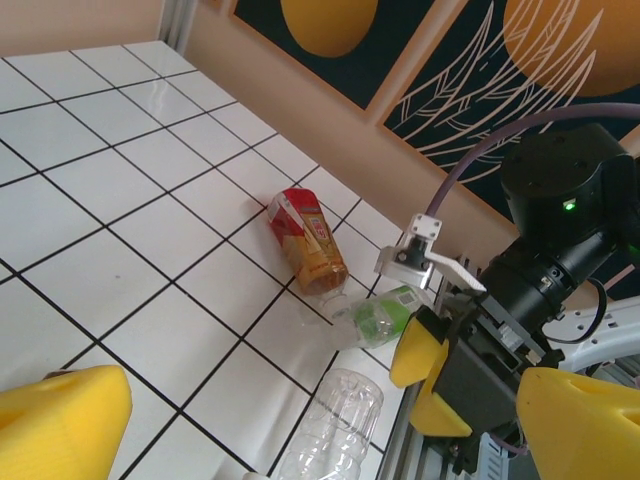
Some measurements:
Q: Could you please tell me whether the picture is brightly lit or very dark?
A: Fairly bright
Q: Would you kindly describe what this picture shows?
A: A black robot arm with yellow gripper fingers is beside a white tiled surface holding several items of packaging, with decorative artwork in the background and another pair of yellow fingers at the photo's edges.
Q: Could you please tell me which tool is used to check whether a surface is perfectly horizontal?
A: A spirit level
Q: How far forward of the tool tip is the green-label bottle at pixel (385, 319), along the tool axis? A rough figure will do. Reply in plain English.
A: Estimated 32 centimeters.
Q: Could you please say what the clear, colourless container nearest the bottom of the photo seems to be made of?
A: It seems to be made of transparent plastic.
